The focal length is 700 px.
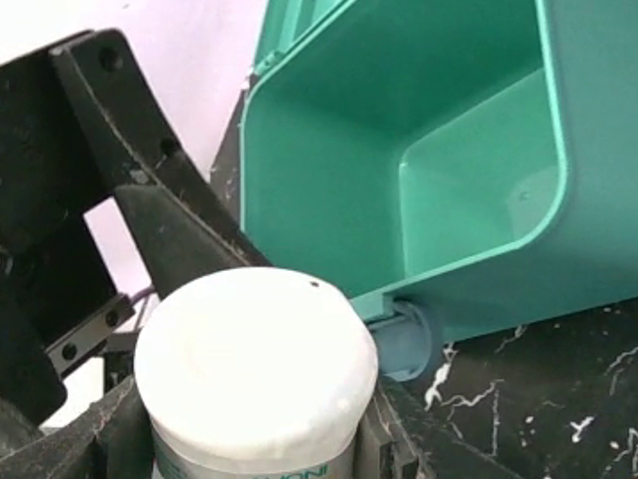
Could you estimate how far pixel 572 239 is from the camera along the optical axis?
0.251 m

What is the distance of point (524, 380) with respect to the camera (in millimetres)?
380

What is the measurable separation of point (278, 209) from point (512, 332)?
15.4 cm

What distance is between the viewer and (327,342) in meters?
0.128

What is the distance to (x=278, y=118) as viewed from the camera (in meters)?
0.441

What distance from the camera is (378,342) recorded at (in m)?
0.321

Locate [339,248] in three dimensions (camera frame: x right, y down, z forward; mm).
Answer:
(13, 6, 445)

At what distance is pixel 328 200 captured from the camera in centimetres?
45.3

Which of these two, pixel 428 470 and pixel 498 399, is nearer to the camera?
pixel 428 470

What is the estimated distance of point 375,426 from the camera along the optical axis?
0.108 meters

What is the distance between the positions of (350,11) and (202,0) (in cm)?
37.3

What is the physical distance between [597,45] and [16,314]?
0.734 feet

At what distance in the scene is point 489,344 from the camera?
40.4 cm

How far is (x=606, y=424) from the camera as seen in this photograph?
0.336 metres

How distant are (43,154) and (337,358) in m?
0.127

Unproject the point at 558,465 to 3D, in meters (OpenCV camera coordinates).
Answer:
(0.123, 0.116, 0.352)

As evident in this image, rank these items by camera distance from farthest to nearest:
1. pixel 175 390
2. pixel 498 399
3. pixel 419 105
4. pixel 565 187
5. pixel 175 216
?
pixel 419 105 > pixel 498 399 > pixel 565 187 > pixel 175 216 > pixel 175 390

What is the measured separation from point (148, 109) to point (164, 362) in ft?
0.373

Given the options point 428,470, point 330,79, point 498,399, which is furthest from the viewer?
point 330,79

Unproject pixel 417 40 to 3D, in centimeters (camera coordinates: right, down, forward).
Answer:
(5.3, -10.6, 38.9)

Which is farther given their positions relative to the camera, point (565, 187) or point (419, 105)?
point (419, 105)

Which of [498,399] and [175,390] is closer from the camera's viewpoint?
[175,390]

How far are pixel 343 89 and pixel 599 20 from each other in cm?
18.2
